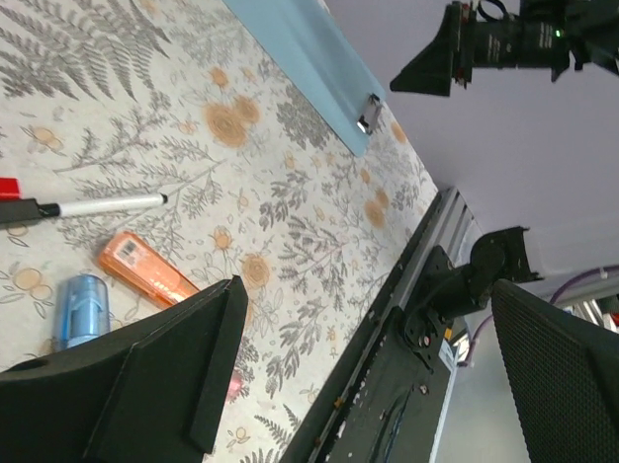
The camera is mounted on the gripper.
Prompt: Suppose the gripper grabbed at its current spot and missed the blue tube; from the camera's view, was the blue tube to the right or left of the miss?
a: left
b: right
Response: a

Prompt: Is the blue tube farther from the left or right edge of the photo?
a: left
b: right
Response: b

